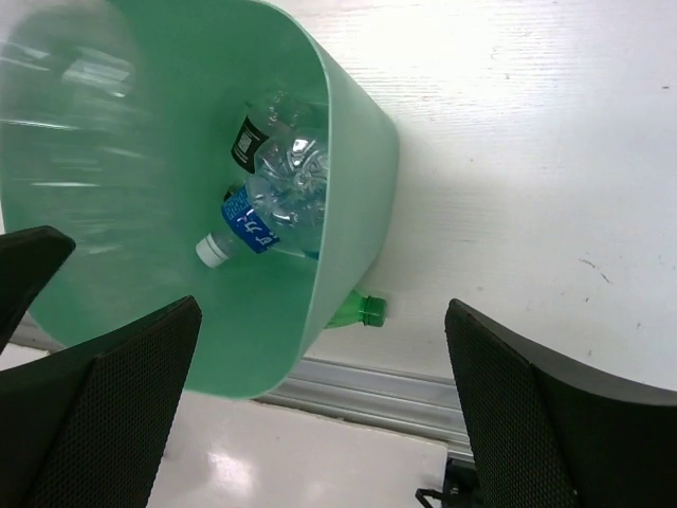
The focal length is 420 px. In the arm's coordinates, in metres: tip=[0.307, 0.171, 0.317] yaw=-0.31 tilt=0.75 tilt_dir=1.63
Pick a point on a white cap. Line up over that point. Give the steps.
White cap: at (213, 256)
Where the gripper would land: (424, 222)
Error right in the image ≈ -0.189 m
Error up in the image ≈ -0.032 m
Image right, in the arm's axes = (cos(yaw), sin(yaw)) = (cos(-0.31), sin(-0.31)) = (0.952, -0.305)
Image up, in the arm's axes = (-sin(yaw), cos(yaw)) = (0.305, 0.952)
Move = error right × image right + error up × image up = -0.189 × (0.952, -0.305) + (-0.032) × (0.305, 0.952) = (-0.190, 0.027) m
Goal = tip + move = (0.307, 0.171) + (-0.190, 0.027) = (0.117, 0.198) m
Length of the move = √((-0.190)² + 0.027²) = 0.192 m
Lined up already (within 0.02 m)? 0.192 ≥ 0.02, so no
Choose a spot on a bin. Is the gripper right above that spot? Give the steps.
Bin: at (205, 55)
Where the gripper would land: (424, 222)
Error right in the image ≈ -0.149 m
Error up in the image ≈ 0.134 m
Image right, in the arm's axes = (cos(yaw), sin(yaw)) = (cos(-0.31), sin(-0.31)) = (0.952, -0.305)
Image up, in the arm's axes = (-sin(yaw), cos(yaw)) = (0.305, 0.952)
Move = error right × image right + error up × image up = -0.149 × (0.952, -0.305) + 0.134 × (0.305, 0.952) = (-0.101, 0.173) m
Goal = tip + move = (0.307, 0.171) + (-0.101, 0.173) = (0.206, 0.344) m
Length of the move = √((-0.101)² + 0.173²) = 0.200 m
Lined up (within 0.02 m)? 0.200 ≥ 0.02, so no
